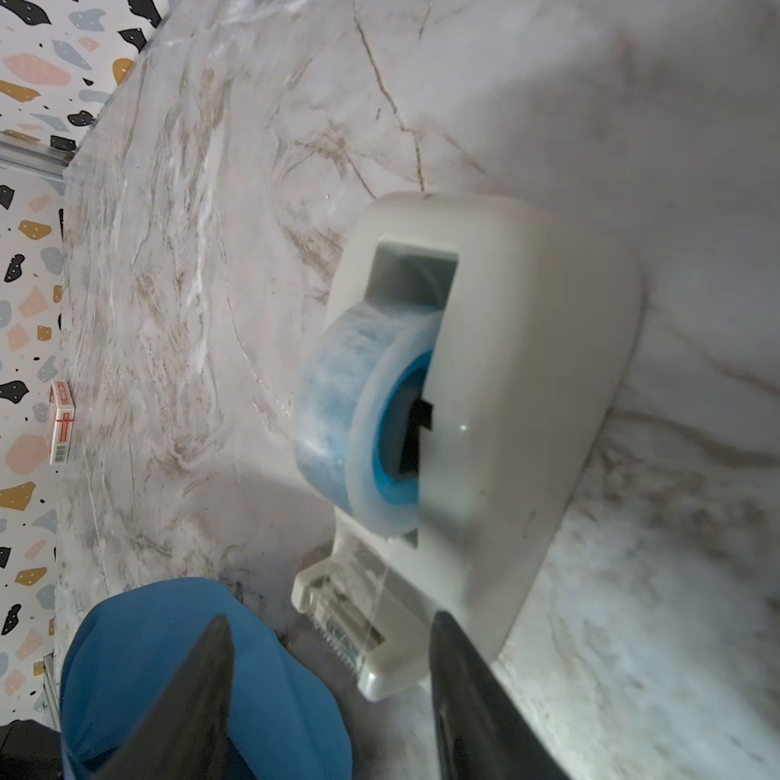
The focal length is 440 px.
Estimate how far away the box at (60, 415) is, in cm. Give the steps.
True size ≈ 10.2 cm
Opposite edges: (59, 463), (62, 381)
Size in the image = √((62 - 59)² + (463 - 381)²) = 82 px
Depth = focal length × true size / size in the image = 440 × 10.2 / 82 = 54.7 cm
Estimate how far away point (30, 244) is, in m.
0.66
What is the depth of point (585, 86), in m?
0.11
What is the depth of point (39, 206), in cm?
66.4
